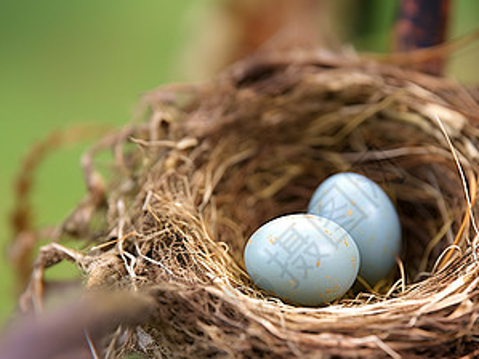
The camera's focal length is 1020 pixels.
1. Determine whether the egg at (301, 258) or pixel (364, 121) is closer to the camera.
egg at (301, 258)
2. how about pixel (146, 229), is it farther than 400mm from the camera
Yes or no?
No.
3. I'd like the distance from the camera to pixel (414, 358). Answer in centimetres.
17.6
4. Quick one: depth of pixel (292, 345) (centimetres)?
17.7
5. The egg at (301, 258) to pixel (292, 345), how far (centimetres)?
2.8
